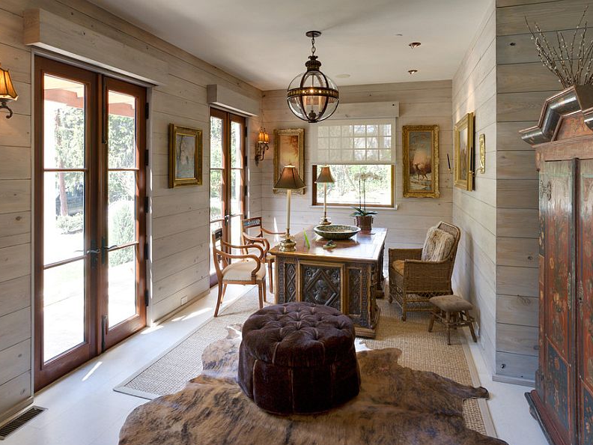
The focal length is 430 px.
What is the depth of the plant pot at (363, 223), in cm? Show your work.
Edges: (354, 220), (373, 220)
Actual size ~ 23.7 cm
Apparent size = 373 - 354 = 19 px
Distance = focal length * actual size / apparent size = 430 * 23.7 / 19 = 536.4 cm
